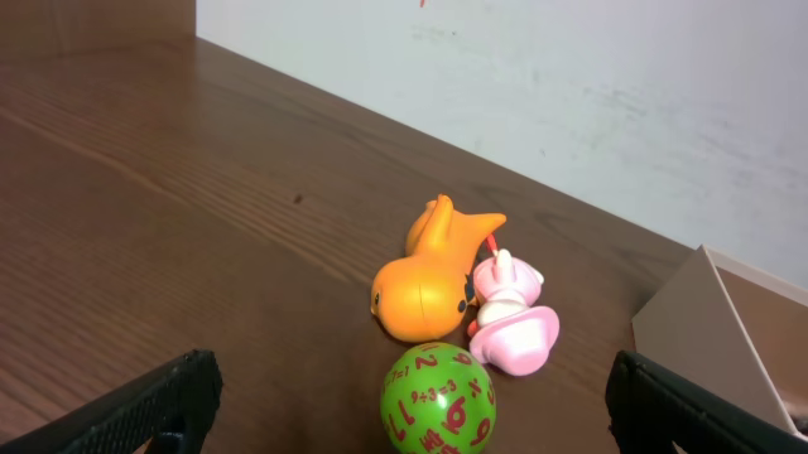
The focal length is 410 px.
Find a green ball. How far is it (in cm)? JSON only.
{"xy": [438, 397], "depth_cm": 21.2}
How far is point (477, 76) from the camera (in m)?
0.561
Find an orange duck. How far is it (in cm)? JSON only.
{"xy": [429, 276], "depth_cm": 28.1}
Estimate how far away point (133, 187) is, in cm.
35.3
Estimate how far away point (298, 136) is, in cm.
50.5
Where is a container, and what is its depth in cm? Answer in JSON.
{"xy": [720, 329], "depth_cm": 27.8}
